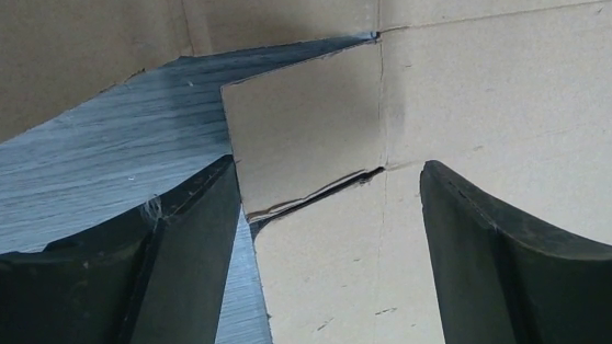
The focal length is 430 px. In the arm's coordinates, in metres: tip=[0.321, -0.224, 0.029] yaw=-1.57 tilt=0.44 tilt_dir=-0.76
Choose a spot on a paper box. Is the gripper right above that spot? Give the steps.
Paper box: pixel (509, 90)
Where the gripper would land: (317, 141)
Offset right in the image ≈ 0.081 m
Offset up in the image ≈ 0.009 m
Image right, in the arm's axes = (cos(yaw), sin(yaw)) = (cos(-1.57), sin(-1.57)) = (0.001, -1.000)
Image up, in the arm's axes = (-sin(yaw), cos(yaw)) = (1.000, 0.001)
Move = offset right · image right + offset up · image up = 0.081 · (0.001, -1.000) + 0.009 · (1.000, 0.001) = (0.009, -0.081) m
New position = tip + move = (0.321, -0.224) + (0.009, -0.081) = (0.330, -0.305) m
Distance to move = √(0.009² + (-0.081)²) = 0.081 m
Lined up (within 0.02 m)? 0.081 ≥ 0.02, so no
